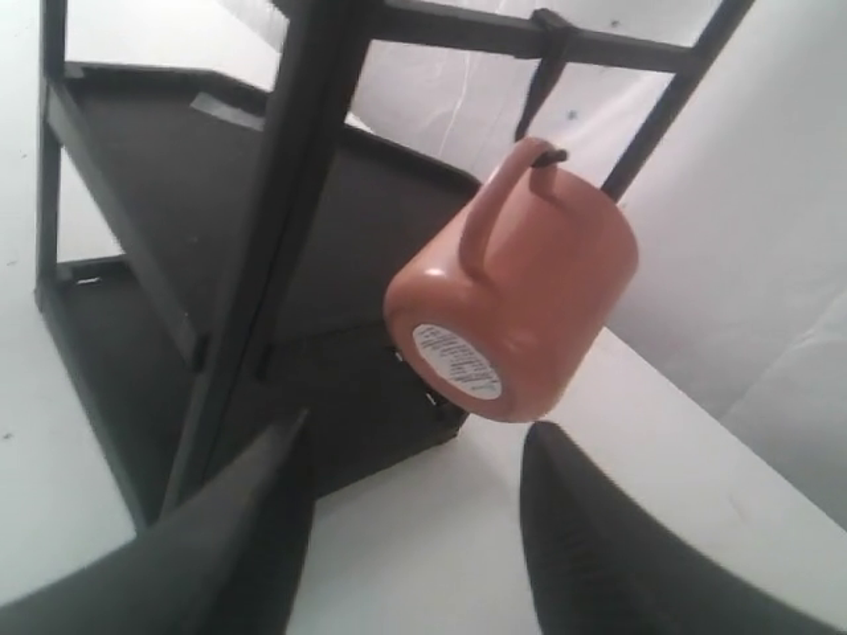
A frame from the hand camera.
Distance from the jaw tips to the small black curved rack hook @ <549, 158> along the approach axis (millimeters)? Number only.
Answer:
161
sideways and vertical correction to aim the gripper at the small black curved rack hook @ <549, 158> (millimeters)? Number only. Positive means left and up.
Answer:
(-54, 31)
